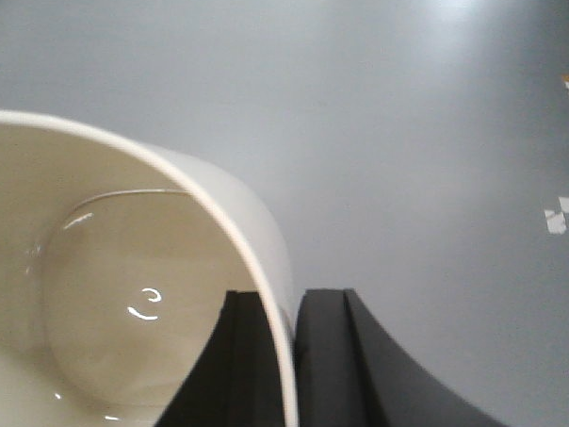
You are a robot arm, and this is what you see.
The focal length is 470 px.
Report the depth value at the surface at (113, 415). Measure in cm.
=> About 16.1cm
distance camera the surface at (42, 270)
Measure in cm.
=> About 16.1cm
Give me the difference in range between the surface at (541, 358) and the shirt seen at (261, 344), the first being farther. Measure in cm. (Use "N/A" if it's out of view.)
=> N/A
